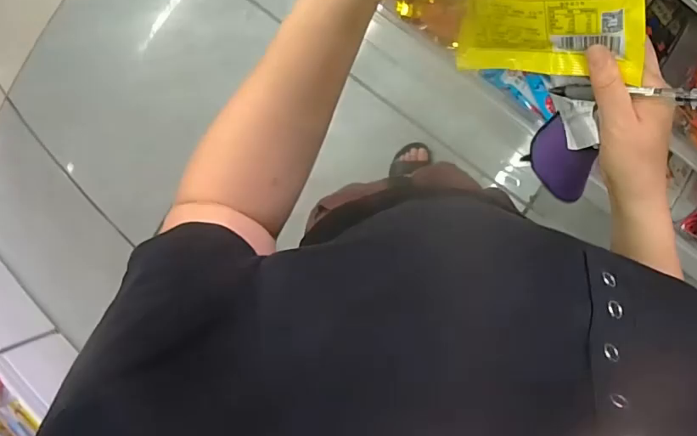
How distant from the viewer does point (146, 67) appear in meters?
1.259

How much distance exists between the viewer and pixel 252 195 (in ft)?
1.157

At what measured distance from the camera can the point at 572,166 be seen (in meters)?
0.514

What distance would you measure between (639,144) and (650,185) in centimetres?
3.3

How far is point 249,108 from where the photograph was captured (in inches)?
12.91

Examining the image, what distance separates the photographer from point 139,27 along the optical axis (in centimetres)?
130.0

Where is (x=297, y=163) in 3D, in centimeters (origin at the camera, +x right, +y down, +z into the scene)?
(-3.5, -3.6, 35.6)

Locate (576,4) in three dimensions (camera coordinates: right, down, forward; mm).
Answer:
(141, -133, 286)

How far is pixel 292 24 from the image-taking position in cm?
30.1

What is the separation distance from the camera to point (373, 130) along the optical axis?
4.450 ft

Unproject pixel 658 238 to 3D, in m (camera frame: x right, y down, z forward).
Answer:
(0.225, 0.023, 0.338)

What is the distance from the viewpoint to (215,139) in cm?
34.3

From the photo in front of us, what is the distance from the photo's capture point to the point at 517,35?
1.070 ft
